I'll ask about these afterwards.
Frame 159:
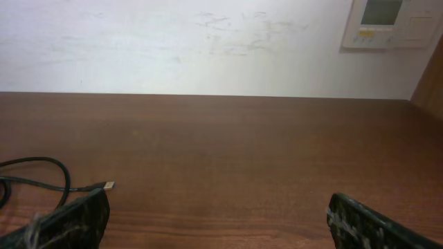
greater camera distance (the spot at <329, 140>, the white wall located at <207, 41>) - the white wall located at <207, 41>
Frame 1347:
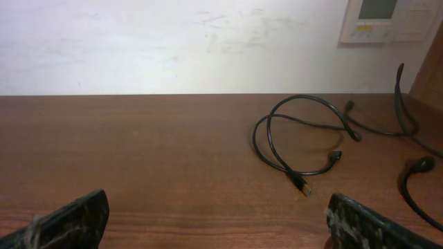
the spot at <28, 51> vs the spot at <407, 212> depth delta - 268 mm
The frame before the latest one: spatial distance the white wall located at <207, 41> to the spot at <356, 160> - 411 mm
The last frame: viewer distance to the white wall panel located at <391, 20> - 528 mm
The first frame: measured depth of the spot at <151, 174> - 348 mm
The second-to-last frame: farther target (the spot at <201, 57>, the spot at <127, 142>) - the spot at <201, 57>
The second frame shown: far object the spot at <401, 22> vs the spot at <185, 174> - the spot at <401, 22>
